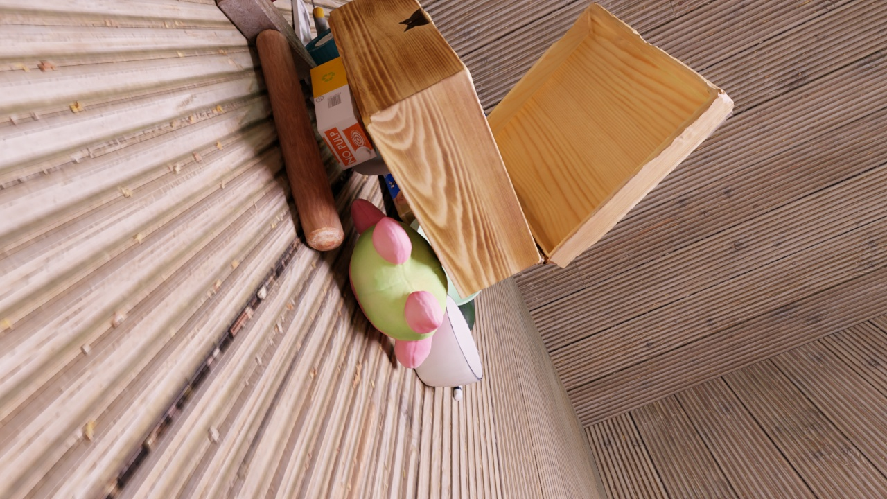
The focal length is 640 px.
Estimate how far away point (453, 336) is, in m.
0.753
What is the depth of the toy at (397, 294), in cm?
68.7
